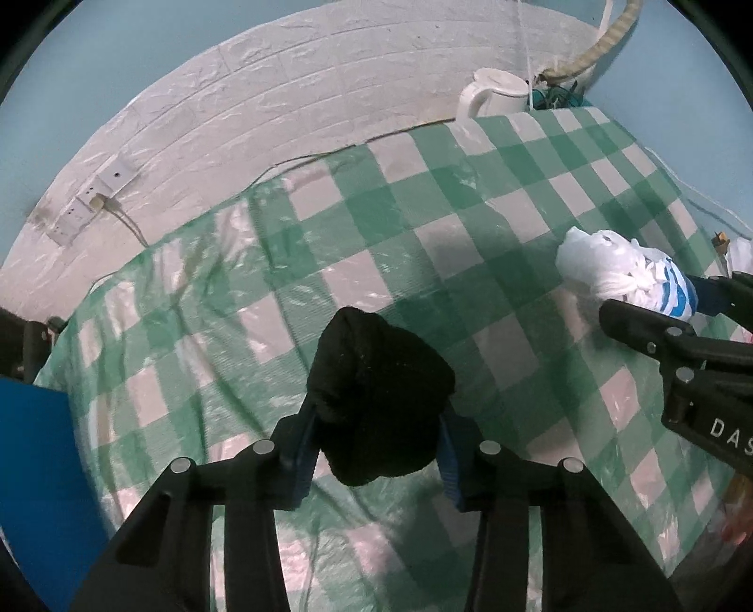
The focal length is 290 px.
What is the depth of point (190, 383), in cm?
14.3
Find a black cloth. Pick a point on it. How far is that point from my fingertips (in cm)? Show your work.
Where the fingertips would meet: pixel (374, 392), depth ≈ 13.1 cm
Black cloth: pixel (380, 387), depth ≈ 9.0 cm
Forward = object depth − fingertip depth = 9.0 − 13.1 = -4.1 cm
Right of the fingertips ≈ 0.2 cm
Down from the fingertips ≈ -1.2 cm
Total distance = √(forward² + right² + down²) = √((-4.1)² + 0.2² + (-1.2)²) = 4.3 cm
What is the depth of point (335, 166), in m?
0.163
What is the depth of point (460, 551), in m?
0.110
